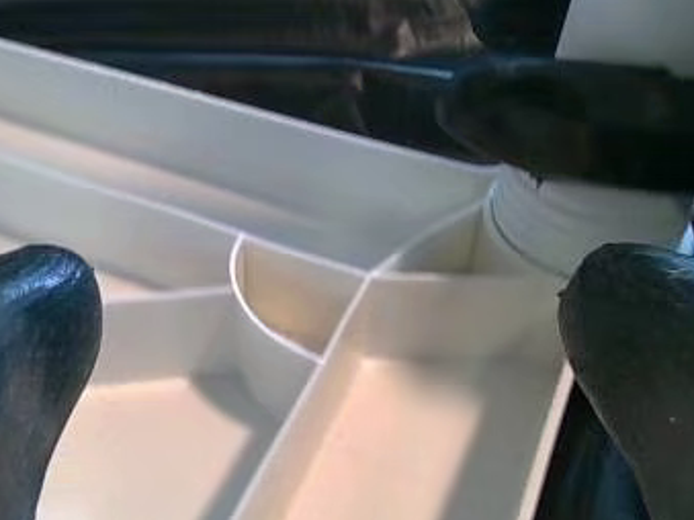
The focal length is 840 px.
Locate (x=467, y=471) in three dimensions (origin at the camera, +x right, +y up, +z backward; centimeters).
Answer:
(2.4, -4.3, -17.4)

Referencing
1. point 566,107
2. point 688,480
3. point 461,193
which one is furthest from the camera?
point 461,193

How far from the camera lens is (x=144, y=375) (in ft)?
0.636

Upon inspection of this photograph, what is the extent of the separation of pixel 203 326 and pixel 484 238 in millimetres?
67

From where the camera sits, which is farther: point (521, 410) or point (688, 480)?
point (521, 410)

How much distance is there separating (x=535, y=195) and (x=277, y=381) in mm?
68

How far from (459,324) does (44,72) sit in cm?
15.0

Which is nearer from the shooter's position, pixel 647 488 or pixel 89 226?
pixel 647 488

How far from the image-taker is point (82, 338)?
9.3 centimetres

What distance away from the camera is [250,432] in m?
0.186

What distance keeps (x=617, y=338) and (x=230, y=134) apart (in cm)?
15.8

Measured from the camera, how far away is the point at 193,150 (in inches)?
9.42

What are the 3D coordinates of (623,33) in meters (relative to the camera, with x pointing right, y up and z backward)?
(0.050, 0.041, -0.154)

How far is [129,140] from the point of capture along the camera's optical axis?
0.247 metres

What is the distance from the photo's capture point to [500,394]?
19.0 cm

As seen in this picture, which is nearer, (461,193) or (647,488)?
(647,488)

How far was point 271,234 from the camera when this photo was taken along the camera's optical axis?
22.8 cm

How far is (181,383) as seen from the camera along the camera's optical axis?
0.639 ft

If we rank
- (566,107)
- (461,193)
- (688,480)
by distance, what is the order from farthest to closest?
(461,193) > (566,107) > (688,480)

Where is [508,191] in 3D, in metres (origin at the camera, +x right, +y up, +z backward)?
(0.035, 0.015, -0.185)

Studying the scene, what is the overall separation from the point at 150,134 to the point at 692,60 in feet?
0.493

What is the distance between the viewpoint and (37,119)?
257mm
